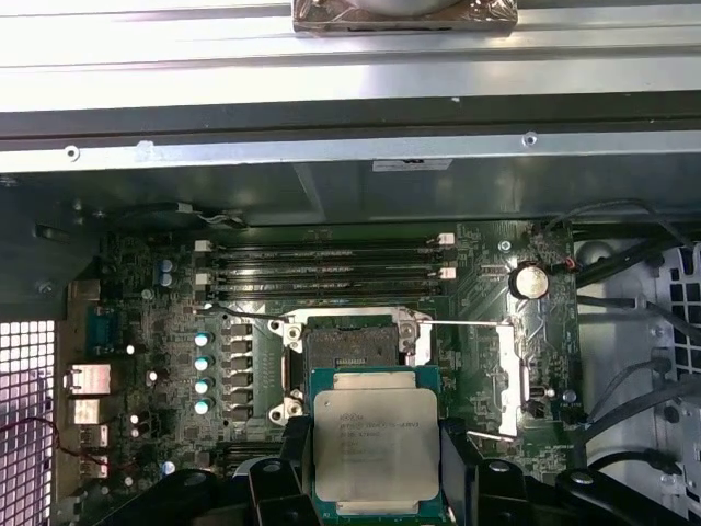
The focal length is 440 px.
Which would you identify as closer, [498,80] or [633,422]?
[633,422]

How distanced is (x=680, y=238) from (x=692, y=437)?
124 mm

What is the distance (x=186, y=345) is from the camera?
27.5 centimetres

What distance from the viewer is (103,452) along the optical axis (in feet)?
0.845

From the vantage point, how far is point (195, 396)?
27.3 centimetres

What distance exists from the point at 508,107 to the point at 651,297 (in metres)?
0.232

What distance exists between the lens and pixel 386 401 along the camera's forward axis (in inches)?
5.99

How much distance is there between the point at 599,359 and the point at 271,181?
0.240 m

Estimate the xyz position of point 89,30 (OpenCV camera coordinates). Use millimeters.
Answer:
(-190, -174, 315)

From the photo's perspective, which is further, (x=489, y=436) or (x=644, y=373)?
(x=644, y=373)

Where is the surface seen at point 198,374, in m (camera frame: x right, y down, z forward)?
(-0.094, 0.067, 0.274)

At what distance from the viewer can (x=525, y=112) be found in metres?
0.129

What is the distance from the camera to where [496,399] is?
26.9 cm

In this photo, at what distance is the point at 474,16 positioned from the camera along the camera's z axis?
0.992 ft

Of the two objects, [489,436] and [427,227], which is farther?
[427,227]

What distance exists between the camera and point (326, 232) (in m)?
0.278

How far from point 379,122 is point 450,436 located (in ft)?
0.326

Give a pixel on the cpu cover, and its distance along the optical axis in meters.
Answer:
[510,378], 0.224 meters
